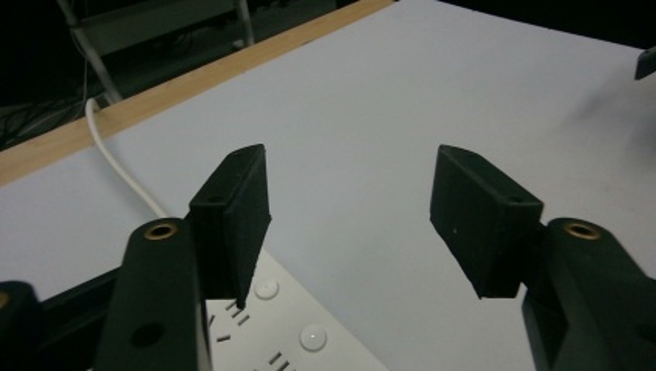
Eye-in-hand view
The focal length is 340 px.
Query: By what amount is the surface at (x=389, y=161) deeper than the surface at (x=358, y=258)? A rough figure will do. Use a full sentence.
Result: Taking the surface at (x=358, y=258) as the reference, the surface at (x=389, y=161) is farther away by 75 mm.
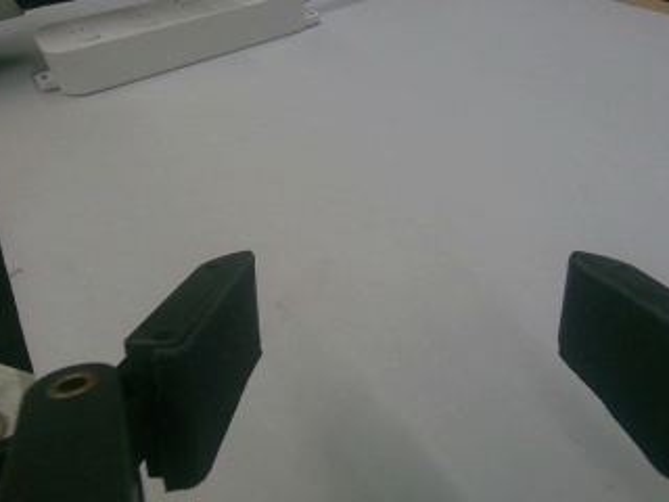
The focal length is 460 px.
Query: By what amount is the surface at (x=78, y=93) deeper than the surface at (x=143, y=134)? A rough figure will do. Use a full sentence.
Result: Taking the surface at (x=143, y=134) as the reference, the surface at (x=78, y=93) is farther away by 46 mm.
